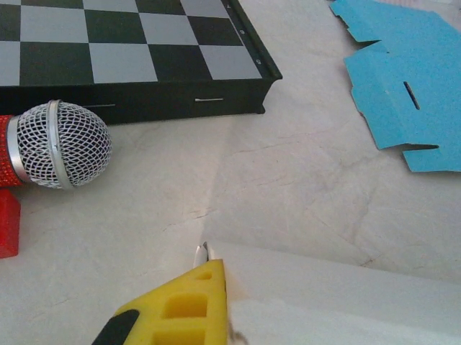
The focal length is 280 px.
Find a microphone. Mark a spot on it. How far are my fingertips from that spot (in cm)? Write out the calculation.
Where the fingertips would meet: pixel (228, 280), depth ≈ 9.3 cm
Microphone: pixel (56, 145), depth ≈ 13.9 cm
Ahead = object depth − fingertip depth = 13.9 − 9.3 = 4.6 cm
Right of the fingertips ≈ -8.5 cm
Down from the fingertips ≈ -4.9 cm
Total distance = √(ahead² + right² + down²) = √(4.6² + (-8.5)² + (-4.9)²) = 10.8 cm
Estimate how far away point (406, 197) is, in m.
0.246
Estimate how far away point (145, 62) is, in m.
0.196
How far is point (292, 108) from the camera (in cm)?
27.1
